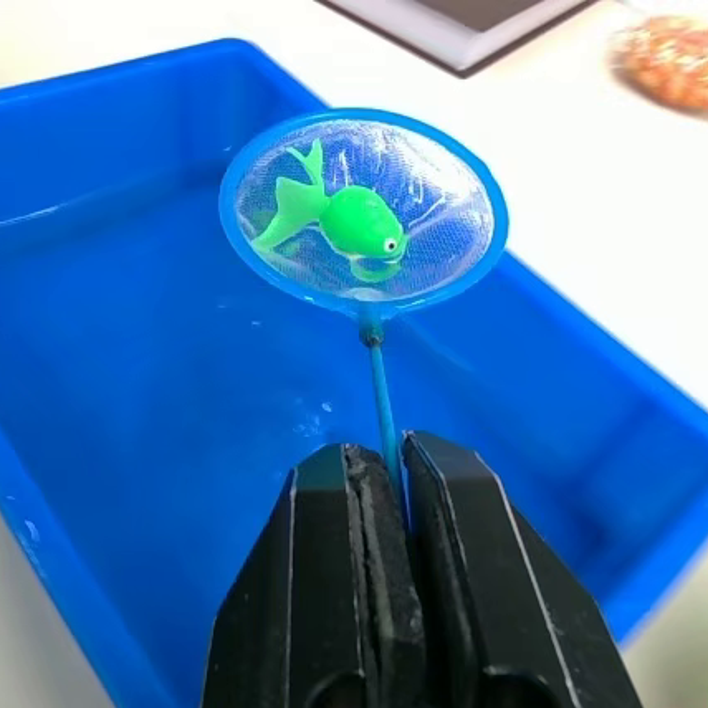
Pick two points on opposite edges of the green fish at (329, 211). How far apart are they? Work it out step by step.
Physical span ≈ 3.7 cm
Opposite edges: (274, 190), (408, 243)
Span in pixels = √((408 - 274)² + (243 - 190)²) = 144 px
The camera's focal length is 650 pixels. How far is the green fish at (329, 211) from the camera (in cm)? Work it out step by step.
Distance = focal length · physical span / span in pixels = 650 · 3.7 / 144 = 16.7 cm
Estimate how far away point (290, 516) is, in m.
0.071
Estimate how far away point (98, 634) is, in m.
0.141
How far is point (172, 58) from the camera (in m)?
0.276
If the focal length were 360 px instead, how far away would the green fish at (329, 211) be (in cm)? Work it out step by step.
Distance = focal length · physical span / span in pixels = 360 · 3.7 / 144 = 9.2 cm
